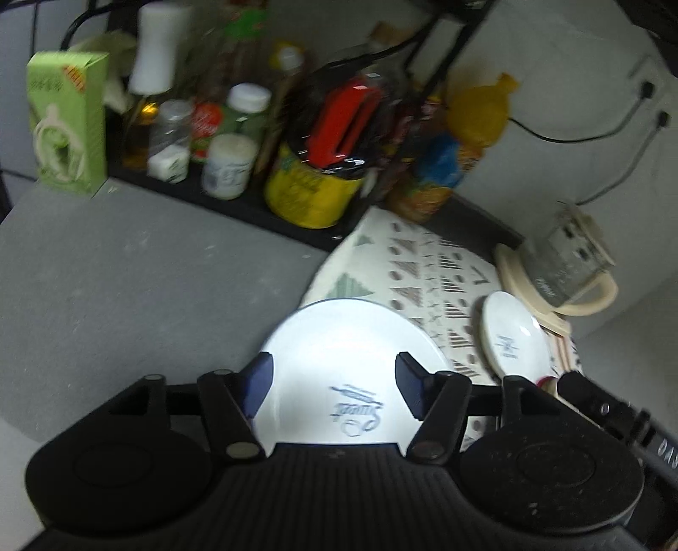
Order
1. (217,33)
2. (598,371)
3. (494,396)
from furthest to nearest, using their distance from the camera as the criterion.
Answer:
1. (598,371)
2. (217,33)
3. (494,396)

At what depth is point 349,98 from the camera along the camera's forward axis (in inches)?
9.45

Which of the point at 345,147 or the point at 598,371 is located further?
the point at 598,371

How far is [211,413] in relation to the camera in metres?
0.074

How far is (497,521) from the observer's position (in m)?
0.038

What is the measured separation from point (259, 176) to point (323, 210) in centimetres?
9.4

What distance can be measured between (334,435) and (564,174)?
0.602m

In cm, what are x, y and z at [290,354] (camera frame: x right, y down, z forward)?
(-4.0, 6.2, 26.7)

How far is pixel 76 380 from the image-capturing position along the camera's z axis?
0.611 feet

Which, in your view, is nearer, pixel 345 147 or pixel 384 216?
pixel 345 147

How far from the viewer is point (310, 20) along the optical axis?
1.020 feet

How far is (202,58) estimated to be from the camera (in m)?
0.256

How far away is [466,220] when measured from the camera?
555 mm

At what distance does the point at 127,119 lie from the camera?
26.8cm

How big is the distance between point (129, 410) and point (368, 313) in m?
0.253

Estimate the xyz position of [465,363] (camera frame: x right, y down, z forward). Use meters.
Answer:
(0.167, 0.104, 0.377)

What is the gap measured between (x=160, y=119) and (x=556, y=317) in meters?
0.720
